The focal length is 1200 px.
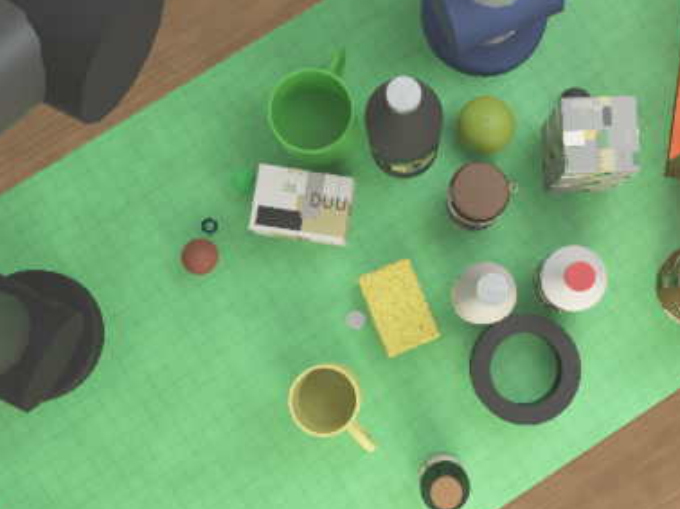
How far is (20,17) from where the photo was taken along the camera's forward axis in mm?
757

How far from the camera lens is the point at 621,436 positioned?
2140 mm

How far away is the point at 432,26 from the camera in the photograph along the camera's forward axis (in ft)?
4.254

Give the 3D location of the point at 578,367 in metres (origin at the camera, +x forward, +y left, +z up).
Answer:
(1.254, -0.250, -0.119)

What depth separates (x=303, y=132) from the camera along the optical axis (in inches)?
52.33

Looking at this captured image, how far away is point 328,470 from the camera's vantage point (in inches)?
51.60

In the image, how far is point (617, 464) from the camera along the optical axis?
2.137 meters

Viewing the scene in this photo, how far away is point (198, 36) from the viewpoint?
2224 millimetres

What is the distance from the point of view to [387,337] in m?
1.280

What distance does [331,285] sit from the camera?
1.322m
